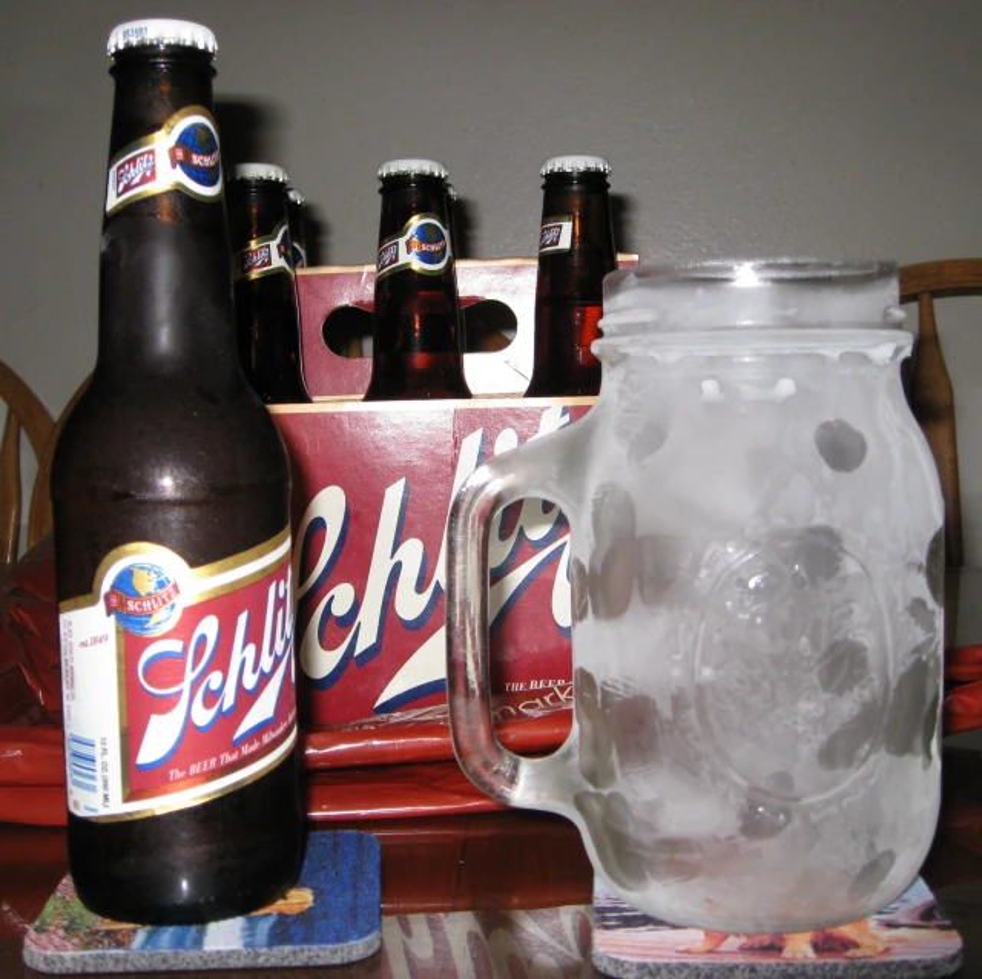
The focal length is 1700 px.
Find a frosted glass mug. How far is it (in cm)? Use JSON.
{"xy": [734, 600], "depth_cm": 41.8}
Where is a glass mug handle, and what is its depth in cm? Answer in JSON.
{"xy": [471, 616], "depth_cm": 44.6}
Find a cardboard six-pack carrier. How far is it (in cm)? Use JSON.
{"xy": [405, 514], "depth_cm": 60.3}
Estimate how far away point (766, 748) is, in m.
0.417
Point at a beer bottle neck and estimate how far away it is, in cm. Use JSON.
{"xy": [164, 224], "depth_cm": 46.1}
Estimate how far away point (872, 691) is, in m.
0.419
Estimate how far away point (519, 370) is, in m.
0.809
